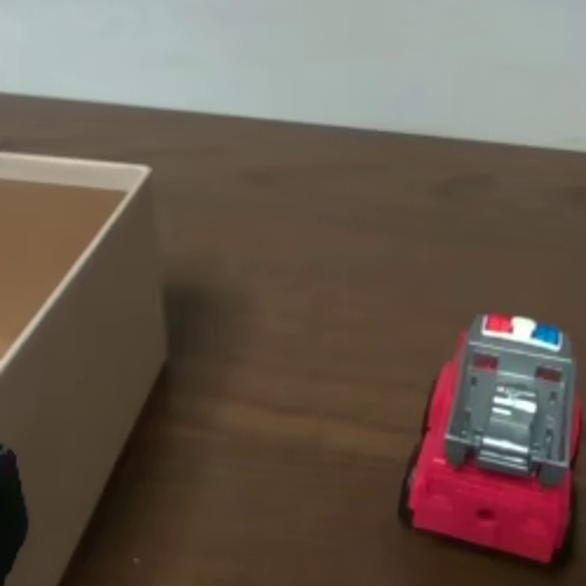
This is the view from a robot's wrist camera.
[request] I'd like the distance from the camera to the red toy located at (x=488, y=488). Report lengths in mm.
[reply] Roughly 246mm
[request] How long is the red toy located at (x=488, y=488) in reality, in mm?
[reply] Roughly 82mm
